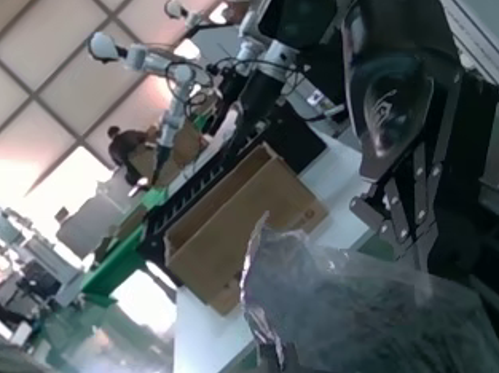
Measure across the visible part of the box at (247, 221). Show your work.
True size ≈ 30.2 cm
Endpoints: (185, 283), (295, 175)
Apparent size = √((295 − 185)² + (283 − 175)²) = 154 px
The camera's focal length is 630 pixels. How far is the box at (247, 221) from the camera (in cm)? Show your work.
Depth = focal length × true size ÷ apparent size = 630 × 30.2 ÷ 154 = 123.5 cm
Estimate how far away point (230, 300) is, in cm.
122.9
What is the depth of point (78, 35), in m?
6.851
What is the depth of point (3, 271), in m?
6.384
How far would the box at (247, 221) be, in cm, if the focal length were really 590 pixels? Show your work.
Depth = focal length × true size ÷ apparent size = 590 × 30.2 ÷ 154 = 115.7 cm
